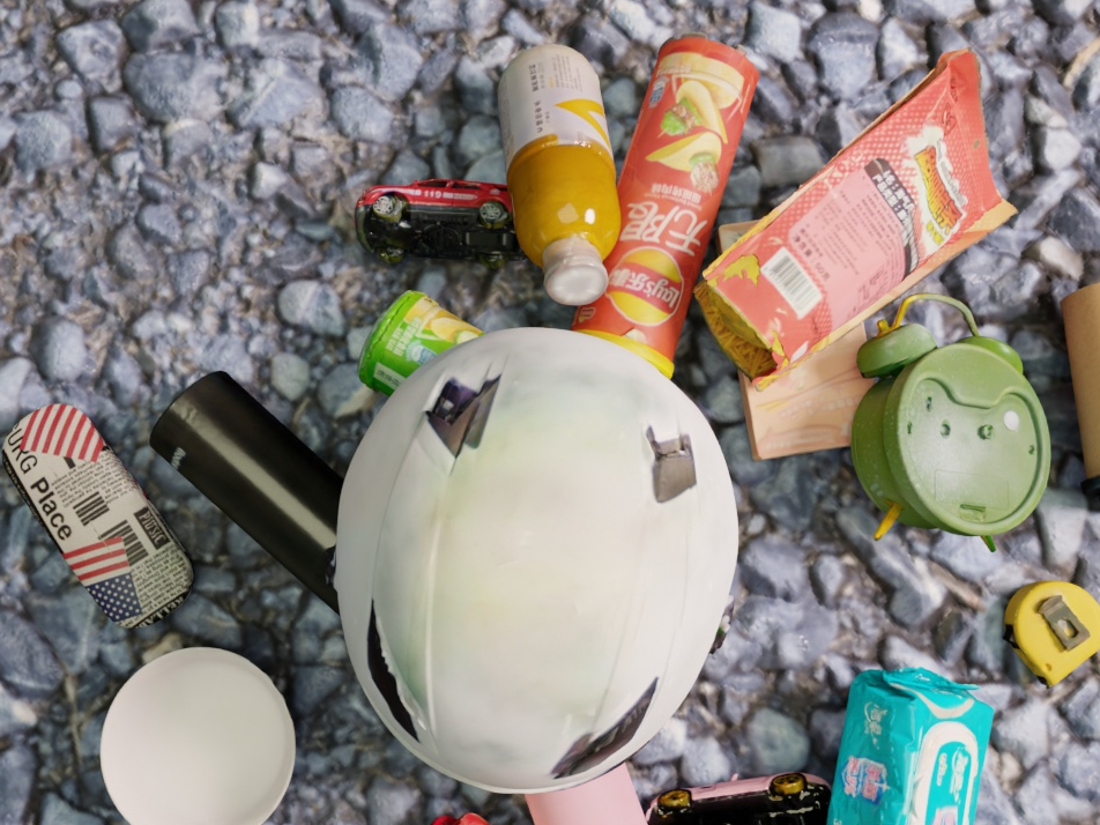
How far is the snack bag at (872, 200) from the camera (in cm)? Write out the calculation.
Edges: (726, 354), (985, 123)
Actual size across the line of sight ≈ 21.0 cm
Size in pixels = √((985 − 726)² + (354 − 123)²) = 347 px
Focal length ≈ 1060 px
Distance = focal length × actual size / size in pixels = 1060 × 21.0 / 347 = 64.1 cm
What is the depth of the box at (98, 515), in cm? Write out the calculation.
Edges: (27, 415), (167, 615)
Actual size across the line of sight ≈ 16.0 cm
Size in pixels = √((167 − 27)² + (615 − 415)²) = 244 px
Distance = focal length × actual size / size in pixels = 1060 × 16.0 / 244 = 69.5 cm
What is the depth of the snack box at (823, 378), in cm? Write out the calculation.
Edges: (755, 220), (790, 456)
Actual size across the line of sight ≈ 15.6 cm
Size in pixels = √((790 − 755)² + (456 − 220)²) = 239 px
Distance = focal length × actual size / size in pixels = 1060 × 15.6 / 239 = 69.2 cm
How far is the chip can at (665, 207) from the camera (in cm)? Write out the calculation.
Edges: (711, 40), (622, 347)
Actual size across the line of sight ≈ 20.5 cm
Size in pixels = √((711 − 622)² + (347 − 40)²) = 320 px
Distance = focal length × actual size / size in pixels = 1060 × 20.5 / 320 = 67.9 cm
